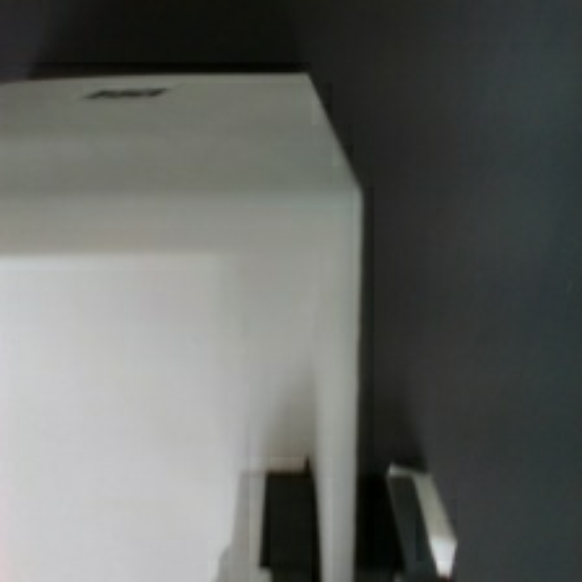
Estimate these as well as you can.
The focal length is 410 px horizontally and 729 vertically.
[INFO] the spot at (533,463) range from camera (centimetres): 20.9
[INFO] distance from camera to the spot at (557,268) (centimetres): 19.1
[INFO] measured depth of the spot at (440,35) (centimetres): 17.0
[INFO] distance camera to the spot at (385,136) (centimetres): 17.6
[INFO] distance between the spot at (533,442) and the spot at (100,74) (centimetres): 22.3
